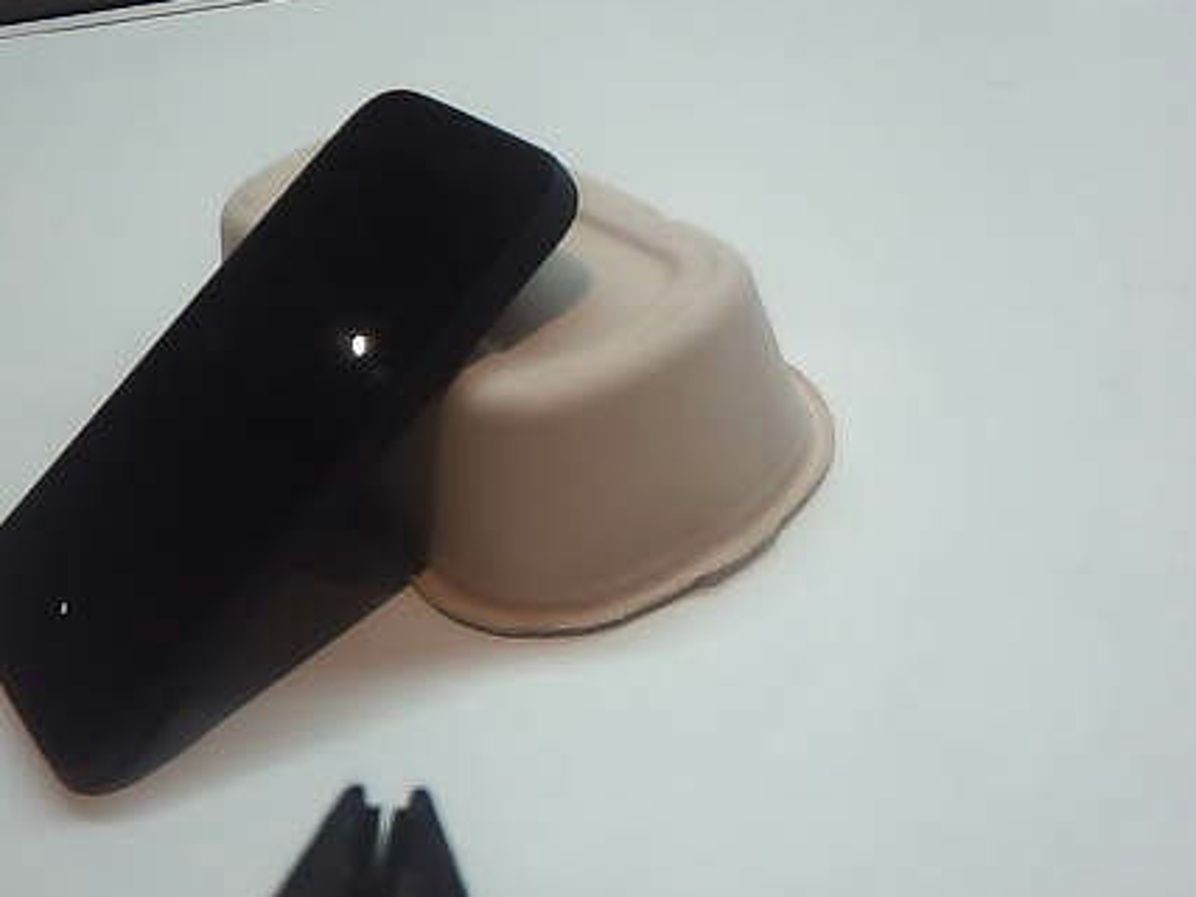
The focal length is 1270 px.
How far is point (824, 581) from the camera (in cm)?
27.9
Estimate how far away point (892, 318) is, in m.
0.35
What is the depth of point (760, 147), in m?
0.44
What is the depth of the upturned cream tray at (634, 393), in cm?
28.8
